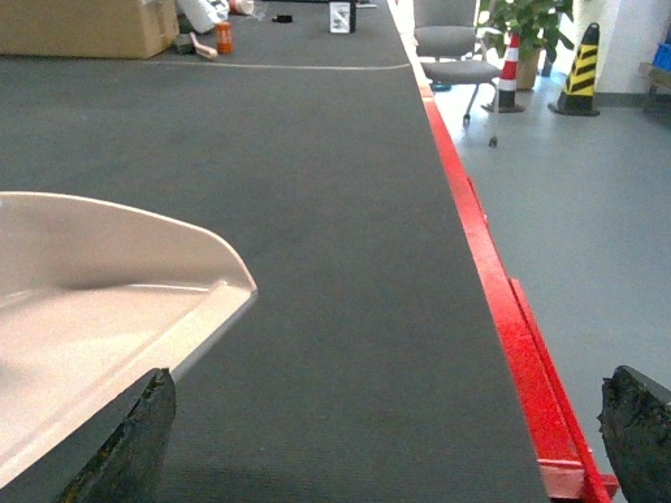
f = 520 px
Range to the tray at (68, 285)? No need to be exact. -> 304 millimetres
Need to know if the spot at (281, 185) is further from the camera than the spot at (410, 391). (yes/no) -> Yes
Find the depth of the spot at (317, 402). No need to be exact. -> 382 millimetres
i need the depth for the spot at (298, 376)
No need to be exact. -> 406 millimetres
